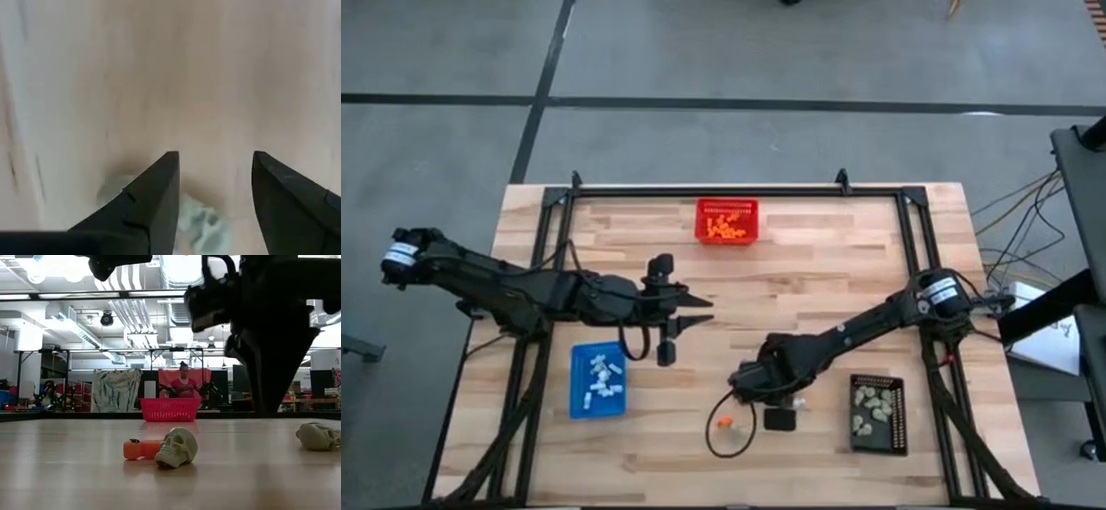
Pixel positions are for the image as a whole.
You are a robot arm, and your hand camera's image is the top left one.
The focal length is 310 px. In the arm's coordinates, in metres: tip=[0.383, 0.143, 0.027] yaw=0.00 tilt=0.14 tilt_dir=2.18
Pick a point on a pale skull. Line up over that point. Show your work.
Pale skull: pixel (204, 227)
Spot straight below the gripper: (221, 142)
Error right in the picture ≈ -0.007 m
Error up in the picture ≈ -0.045 m
Picture right, in the arm's axes = (cos(yaw), sin(yaw)) = (cos(0.00), sin(0.00)) = (1.000, 0.000)
Picture up, in the arm's axes = (-sin(yaw), cos(yaw)) = (0.000, 1.000)
Move = error right × picture right + error up × picture up = -0.007 × (1.000, 0.000) + (-0.045) × (0.000, 1.000) = (-0.007, -0.045) m
Goal = tip + move = (0.383, 0.143) + (-0.007, -0.045) = (0.376, 0.098) m
Distance to move = √((-0.007)² + (-0.045)²) = 0.046 m
Lined up before the move (within 0.02 m)? 0.046 ≥ 0.02, so no
